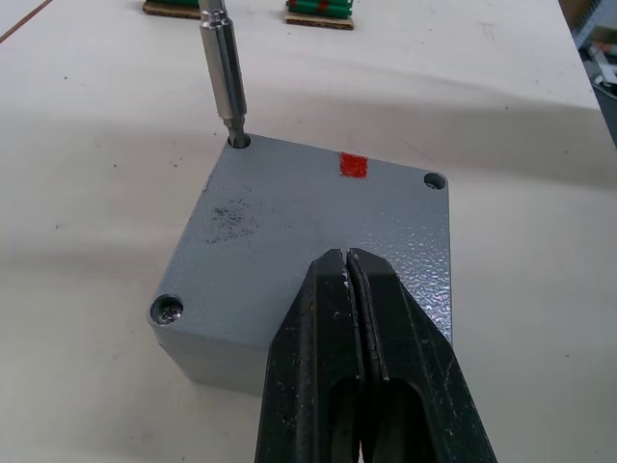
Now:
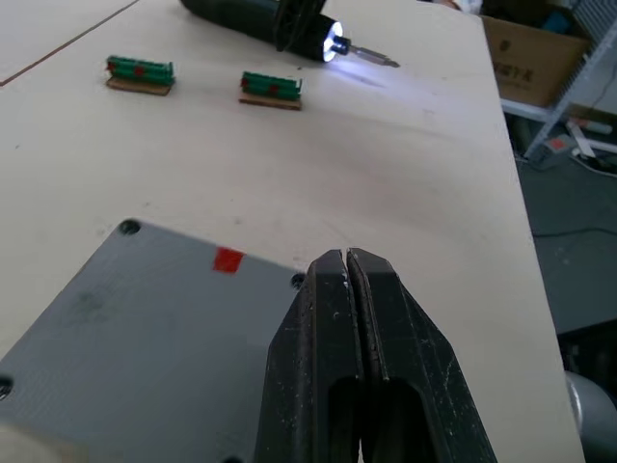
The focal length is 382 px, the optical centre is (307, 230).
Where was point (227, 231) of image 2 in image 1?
hidden
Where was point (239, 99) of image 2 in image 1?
[287, 20]
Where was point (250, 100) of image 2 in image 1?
[298, 20]
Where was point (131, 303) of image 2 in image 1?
[269, 216]
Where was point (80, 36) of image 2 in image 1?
out of view
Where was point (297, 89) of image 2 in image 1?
[348, 4]
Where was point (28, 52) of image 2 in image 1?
out of view
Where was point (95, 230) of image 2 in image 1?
[170, 161]
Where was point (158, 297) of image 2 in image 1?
[296, 208]
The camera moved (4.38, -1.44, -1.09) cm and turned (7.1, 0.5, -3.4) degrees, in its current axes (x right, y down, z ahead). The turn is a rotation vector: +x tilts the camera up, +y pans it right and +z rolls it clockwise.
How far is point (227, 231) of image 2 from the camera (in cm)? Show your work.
Match in image 1: hidden, so can't triangulate
Estimated depth ≈ 21.1 cm
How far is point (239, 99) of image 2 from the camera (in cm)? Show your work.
Match in image 1: (287, 20)
Lens distortion: small
Without the rotation = (287, 20) rotated by (-7.1, -0.5, 3.4) degrees = (295, 77)
Disparity in x = 295 - 239 = 56 px
Pixels from centre = 295 - 307 = -12 px
Depth = (focal length * move right - pixels from centre * move ahead) / disparity = (382 * 4.38 - (-12) * (-1.09)) / 56 = (1673.16 - 13.08) / 56 = 1660.08 / 56 = 29.6 cm
